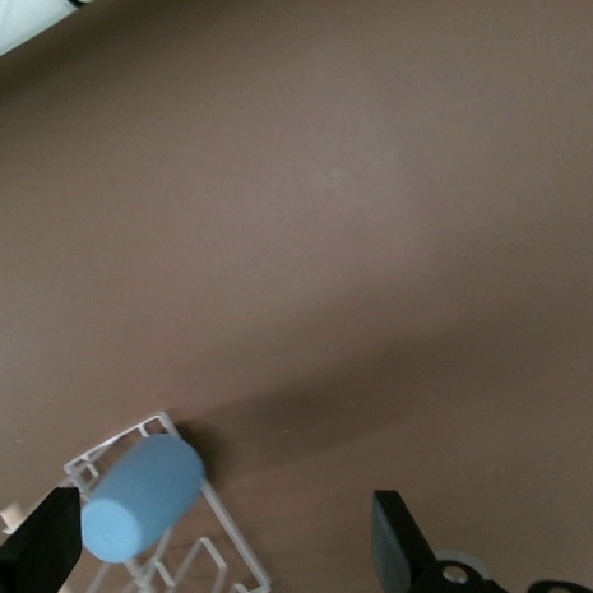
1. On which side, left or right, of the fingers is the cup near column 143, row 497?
Left.
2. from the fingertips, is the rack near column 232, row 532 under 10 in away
No.
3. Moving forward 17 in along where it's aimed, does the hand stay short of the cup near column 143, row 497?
No.
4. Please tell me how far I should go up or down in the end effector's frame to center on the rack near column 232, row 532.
8.0 in down.
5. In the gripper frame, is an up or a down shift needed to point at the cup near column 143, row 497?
Down.
